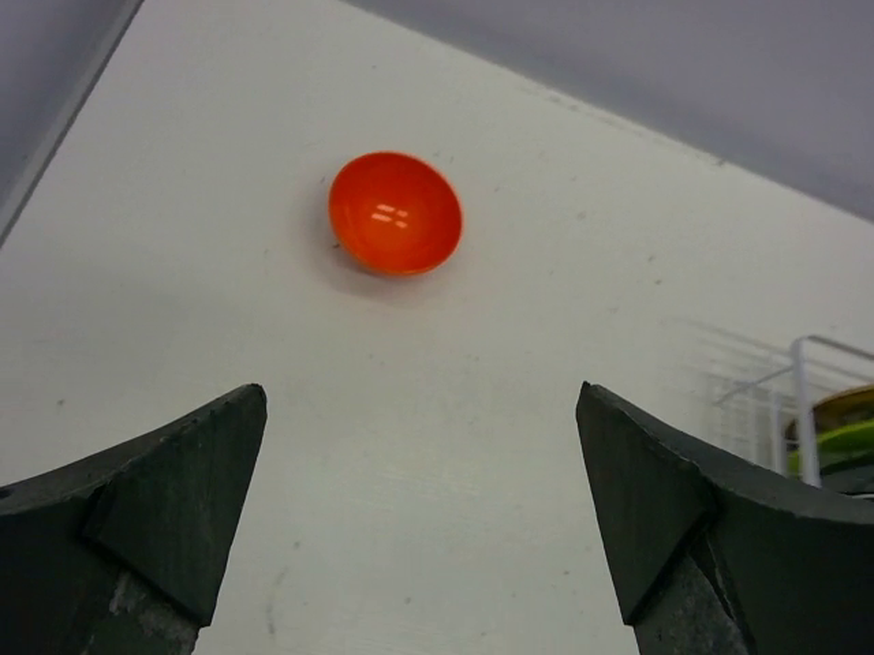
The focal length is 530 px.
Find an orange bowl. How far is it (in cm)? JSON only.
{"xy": [396, 210], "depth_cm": 47.0}
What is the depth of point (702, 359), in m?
0.553
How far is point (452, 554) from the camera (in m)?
0.414
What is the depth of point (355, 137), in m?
0.511
